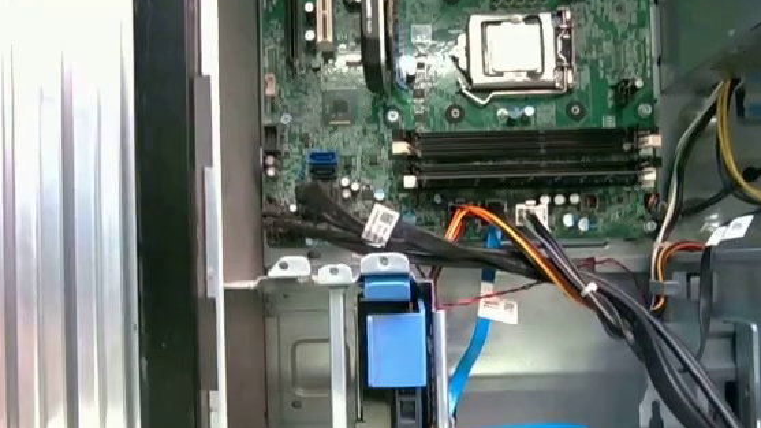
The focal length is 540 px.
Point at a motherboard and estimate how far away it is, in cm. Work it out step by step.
Pixel: (450, 67)
Opposite edges: (263, 86), (652, 86)
Size in the image = 652 − 263 = 389 px
Real size ≈ 24.2 cm
Depth = focal length × real size / size in the image = 540 × 24.2 / 389 = 33.6 cm
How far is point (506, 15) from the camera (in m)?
0.34
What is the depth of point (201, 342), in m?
0.18
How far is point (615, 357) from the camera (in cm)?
35.2
